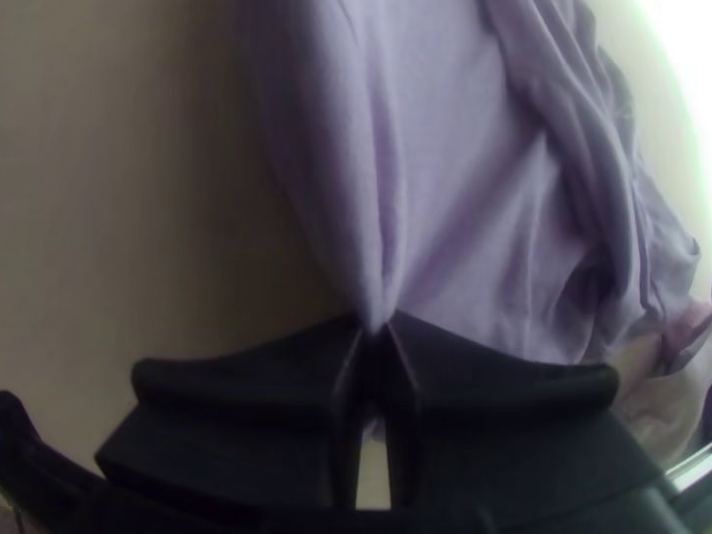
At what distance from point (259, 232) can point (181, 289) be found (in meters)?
0.043

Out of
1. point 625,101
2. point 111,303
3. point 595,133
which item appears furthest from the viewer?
point 625,101

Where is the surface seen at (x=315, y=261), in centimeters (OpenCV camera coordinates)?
(-1.7, -0.2, 14.5)

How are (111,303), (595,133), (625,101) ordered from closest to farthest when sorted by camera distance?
1. (111,303)
2. (595,133)
3. (625,101)

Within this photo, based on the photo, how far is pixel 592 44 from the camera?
175 millimetres

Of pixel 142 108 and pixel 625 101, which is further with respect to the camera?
pixel 625 101

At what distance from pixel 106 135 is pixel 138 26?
66mm

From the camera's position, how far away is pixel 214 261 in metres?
0.136

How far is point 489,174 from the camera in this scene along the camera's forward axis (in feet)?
0.502

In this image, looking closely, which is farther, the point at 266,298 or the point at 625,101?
the point at 625,101

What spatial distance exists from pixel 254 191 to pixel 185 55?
0.082 meters

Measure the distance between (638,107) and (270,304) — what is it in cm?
32.9

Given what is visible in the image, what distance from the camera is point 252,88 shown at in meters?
0.136

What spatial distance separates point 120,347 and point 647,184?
35.5 centimetres

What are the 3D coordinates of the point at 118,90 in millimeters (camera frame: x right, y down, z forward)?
(-121, -82, 121)

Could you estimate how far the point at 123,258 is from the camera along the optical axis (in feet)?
0.414

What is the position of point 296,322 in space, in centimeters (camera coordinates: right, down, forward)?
(-2.6, 2.4, 14.4)

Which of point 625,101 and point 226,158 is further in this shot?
point 625,101

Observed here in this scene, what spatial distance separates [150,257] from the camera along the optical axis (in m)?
0.129

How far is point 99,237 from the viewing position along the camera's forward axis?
0.403 ft

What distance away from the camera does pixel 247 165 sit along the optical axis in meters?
0.138

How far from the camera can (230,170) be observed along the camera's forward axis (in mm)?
136
